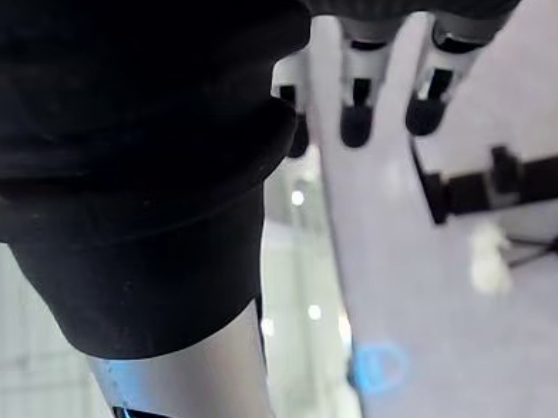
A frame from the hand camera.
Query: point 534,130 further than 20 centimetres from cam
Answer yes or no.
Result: yes
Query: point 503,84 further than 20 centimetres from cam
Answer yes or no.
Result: yes
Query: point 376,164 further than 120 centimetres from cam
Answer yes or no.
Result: no
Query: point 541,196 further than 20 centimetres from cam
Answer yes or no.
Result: yes
